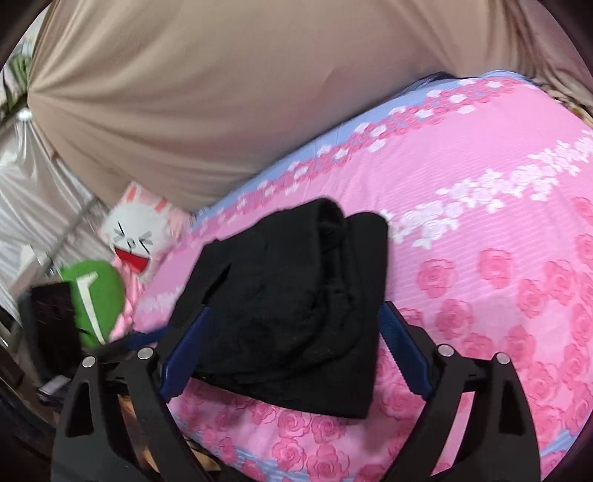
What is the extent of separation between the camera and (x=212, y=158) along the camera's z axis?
621mm

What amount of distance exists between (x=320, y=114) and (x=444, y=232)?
0.442 m

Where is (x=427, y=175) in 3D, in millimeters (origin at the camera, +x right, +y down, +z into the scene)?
(176, -86, 255)

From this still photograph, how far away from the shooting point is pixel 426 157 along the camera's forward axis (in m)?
0.276

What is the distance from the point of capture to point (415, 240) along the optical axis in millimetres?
212

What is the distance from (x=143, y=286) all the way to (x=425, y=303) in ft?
3.148

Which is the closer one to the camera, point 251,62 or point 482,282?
point 482,282

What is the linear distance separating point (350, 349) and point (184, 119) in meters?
0.627

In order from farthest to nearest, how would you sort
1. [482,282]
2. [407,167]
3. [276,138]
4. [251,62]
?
[276,138] → [251,62] → [407,167] → [482,282]

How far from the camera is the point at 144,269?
774mm

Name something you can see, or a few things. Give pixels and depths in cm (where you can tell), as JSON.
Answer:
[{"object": "white bunny cushion", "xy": [137, 237], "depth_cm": 76.0}, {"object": "pants", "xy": [293, 297]}, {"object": "beige curtain", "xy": [208, 93], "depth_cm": 43.0}, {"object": "green cushion", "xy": [95, 297]}]

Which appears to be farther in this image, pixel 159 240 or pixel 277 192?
pixel 159 240

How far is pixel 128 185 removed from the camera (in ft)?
2.478

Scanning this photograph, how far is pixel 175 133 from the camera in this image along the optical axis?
53.0 centimetres

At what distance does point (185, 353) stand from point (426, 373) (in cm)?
9.2

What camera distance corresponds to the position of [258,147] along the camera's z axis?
585 millimetres

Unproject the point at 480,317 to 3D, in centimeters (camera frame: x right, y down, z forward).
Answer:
(14.2, 5.8, 12.2)

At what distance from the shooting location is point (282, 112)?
0.491 meters
